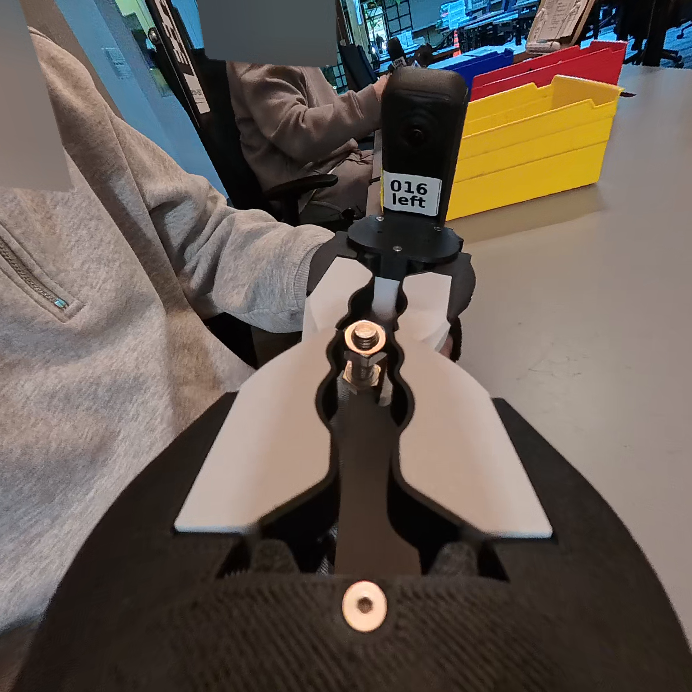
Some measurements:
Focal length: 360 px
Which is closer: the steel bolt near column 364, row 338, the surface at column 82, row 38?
the steel bolt near column 364, row 338
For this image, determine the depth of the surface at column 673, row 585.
15.0 cm
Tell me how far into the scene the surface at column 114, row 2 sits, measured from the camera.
362.3 cm
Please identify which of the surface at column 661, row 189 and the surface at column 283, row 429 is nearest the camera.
the surface at column 283, row 429
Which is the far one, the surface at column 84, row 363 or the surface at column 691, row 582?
the surface at column 84, row 363
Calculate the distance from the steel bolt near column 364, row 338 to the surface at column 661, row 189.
49.1 cm
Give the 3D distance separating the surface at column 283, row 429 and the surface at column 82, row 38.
459.6 cm
